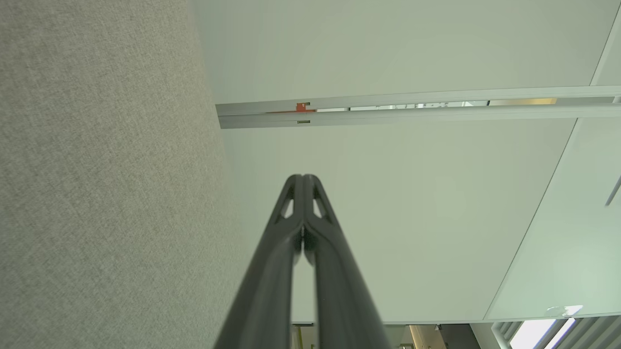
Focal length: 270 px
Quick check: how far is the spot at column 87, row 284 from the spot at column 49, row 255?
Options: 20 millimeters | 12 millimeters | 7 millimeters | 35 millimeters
35 millimeters
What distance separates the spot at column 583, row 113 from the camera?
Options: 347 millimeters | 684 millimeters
684 millimeters
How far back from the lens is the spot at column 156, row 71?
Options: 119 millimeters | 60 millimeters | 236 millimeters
236 millimeters
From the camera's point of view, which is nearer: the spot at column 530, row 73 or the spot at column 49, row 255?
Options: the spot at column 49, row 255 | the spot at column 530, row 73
the spot at column 49, row 255
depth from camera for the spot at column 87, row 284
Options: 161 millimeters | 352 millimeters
161 millimeters
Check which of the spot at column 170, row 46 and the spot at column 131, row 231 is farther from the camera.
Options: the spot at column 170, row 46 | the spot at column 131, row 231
the spot at column 170, row 46
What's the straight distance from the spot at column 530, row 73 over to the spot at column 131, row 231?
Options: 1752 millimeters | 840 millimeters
840 millimeters
